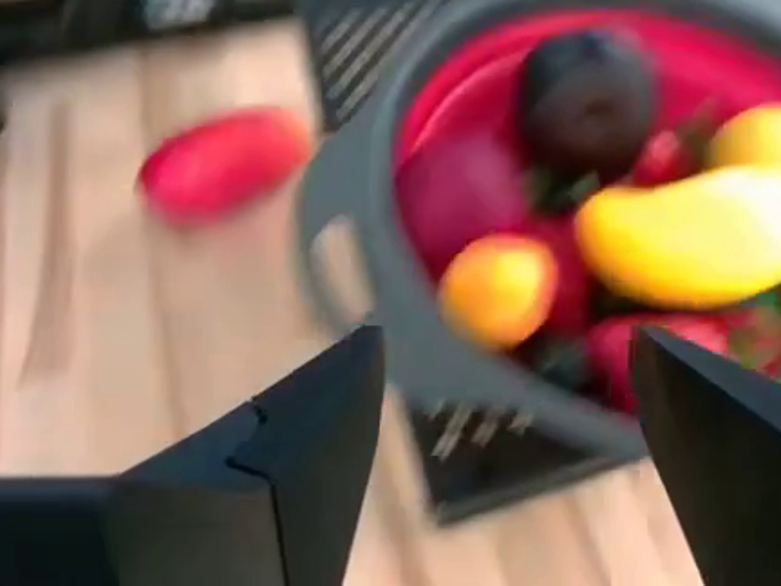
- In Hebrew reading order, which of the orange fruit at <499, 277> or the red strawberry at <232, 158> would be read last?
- The red strawberry
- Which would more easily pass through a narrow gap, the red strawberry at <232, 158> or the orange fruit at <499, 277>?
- The orange fruit
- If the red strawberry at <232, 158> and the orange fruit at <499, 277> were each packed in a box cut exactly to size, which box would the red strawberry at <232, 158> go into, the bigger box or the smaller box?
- The bigger box
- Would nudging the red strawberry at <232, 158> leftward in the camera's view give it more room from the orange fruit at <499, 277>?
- Yes
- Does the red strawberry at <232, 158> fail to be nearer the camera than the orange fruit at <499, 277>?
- Yes
